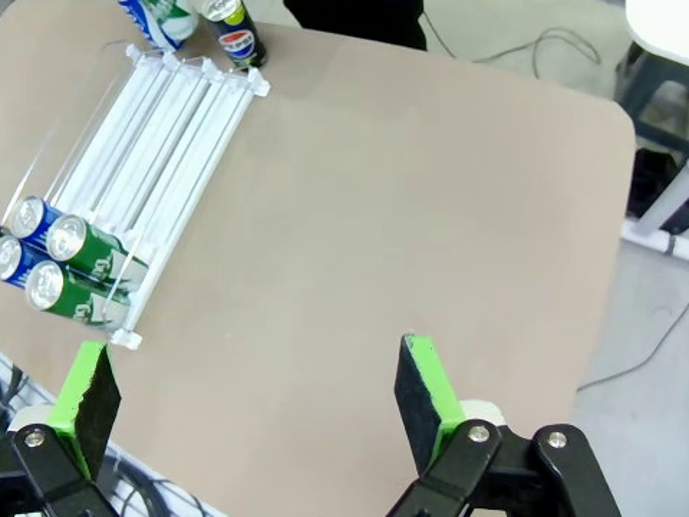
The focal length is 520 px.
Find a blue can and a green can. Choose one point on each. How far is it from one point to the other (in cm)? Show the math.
Blue can: at (13, 257), depth: about 52.9 cm
Green can: at (92, 252), depth: about 52.2 cm
Gap in the image plane: about 9.9 cm
Depth gap = 52.9 - 52.2 = 0.7 cm
Total distance = sqrt(gap in the image plane^2 + depth gap^2) = sqrt(9.9^2 + 0.7^2) = 9.9 cm
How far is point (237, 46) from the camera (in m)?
0.65
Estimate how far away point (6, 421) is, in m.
0.77
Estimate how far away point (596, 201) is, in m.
0.49
